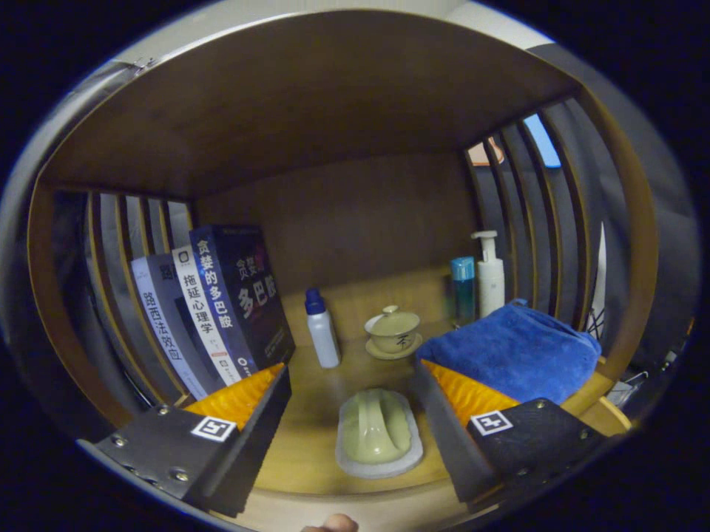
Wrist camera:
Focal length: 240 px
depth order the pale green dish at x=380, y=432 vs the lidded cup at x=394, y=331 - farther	the lidded cup
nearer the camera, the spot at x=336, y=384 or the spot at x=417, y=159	the spot at x=336, y=384
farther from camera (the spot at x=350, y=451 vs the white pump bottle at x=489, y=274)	the white pump bottle at x=489, y=274
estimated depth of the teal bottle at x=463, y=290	36.2 cm
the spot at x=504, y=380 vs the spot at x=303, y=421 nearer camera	the spot at x=504, y=380
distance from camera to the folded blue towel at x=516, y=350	20.0 cm
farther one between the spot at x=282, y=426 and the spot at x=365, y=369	the spot at x=365, y=369
